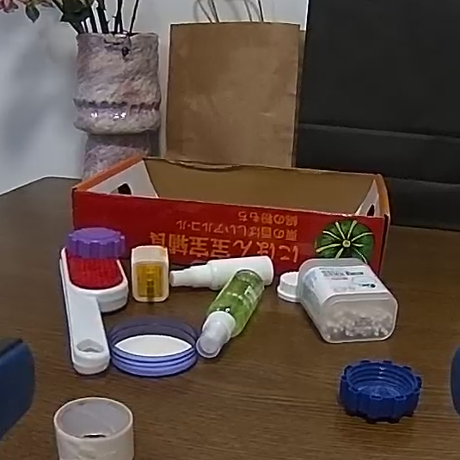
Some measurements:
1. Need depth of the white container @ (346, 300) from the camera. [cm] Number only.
48.6
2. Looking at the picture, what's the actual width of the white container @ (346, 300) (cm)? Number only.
7.9
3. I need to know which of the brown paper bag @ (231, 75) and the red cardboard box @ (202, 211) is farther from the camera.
brown paper bag
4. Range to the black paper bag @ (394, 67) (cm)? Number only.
81.6
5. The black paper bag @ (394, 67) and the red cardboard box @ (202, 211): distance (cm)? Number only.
35.3
